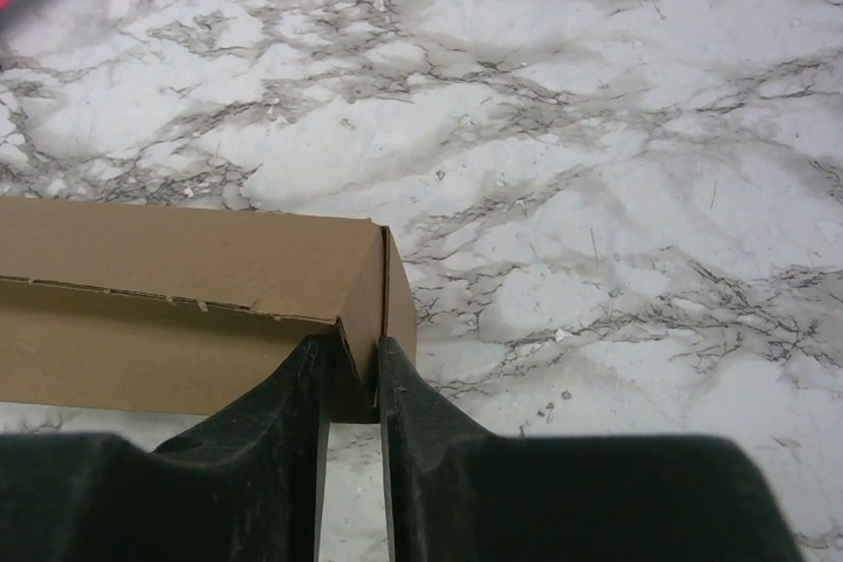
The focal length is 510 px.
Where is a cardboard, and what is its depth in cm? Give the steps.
Position in the image: (66, 303)
Opposite edges: (134, 409), (147, 207)
Apparent size = √((147 − 134)² + (409 − 207)²) = 202 px
True size ≈ 7.2 cm
Depth = focal length × true size ÷ apparent size = 510 × 7.2 ÷ 202 = 18.2 cm
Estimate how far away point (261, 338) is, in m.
0.159
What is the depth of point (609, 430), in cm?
30.4
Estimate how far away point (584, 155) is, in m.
0.344
